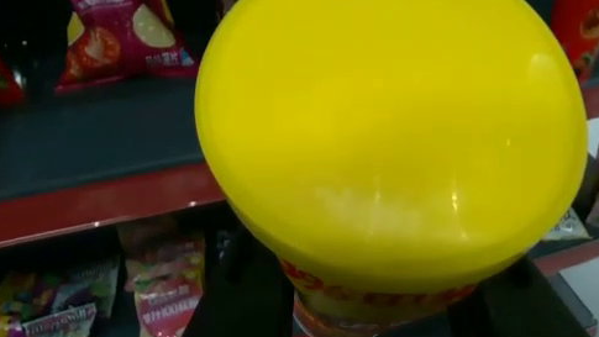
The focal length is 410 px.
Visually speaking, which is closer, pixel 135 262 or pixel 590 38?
pixel 590 38

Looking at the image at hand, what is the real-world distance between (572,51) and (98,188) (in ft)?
1.671

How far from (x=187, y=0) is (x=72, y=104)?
216mm

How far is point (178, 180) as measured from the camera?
1.240 feet

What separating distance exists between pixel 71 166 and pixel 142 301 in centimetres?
37.4

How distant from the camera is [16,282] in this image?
76.1 cm

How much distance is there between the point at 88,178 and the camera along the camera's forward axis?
37.2 centimetres

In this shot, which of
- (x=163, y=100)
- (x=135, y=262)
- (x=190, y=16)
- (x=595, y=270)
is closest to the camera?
(x=163, y=100)

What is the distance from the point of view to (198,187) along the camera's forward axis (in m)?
0.382

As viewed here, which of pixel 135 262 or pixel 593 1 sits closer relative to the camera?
pixel 593 1

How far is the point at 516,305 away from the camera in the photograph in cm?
6.9

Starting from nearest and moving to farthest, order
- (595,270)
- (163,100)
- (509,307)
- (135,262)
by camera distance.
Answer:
(509,307) < (163,100) < (135,262) < (595,270)

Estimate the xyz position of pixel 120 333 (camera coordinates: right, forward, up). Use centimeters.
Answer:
(-29.3, 67.8, -27.3)

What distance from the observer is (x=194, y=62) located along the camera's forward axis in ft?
1.651

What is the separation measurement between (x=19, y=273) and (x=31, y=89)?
1.461 feet

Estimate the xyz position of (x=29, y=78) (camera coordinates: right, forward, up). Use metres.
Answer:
(-0.328, 0.520, 0.110)

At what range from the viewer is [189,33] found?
23.03 inches

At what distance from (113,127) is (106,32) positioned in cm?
11.6

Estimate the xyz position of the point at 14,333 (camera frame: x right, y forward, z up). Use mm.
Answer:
(-461, 681, -269)

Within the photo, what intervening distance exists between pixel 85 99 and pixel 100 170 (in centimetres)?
14.6

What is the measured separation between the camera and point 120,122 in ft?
1.439

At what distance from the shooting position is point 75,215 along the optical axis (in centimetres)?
37.3

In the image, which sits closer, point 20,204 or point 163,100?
point 20,204
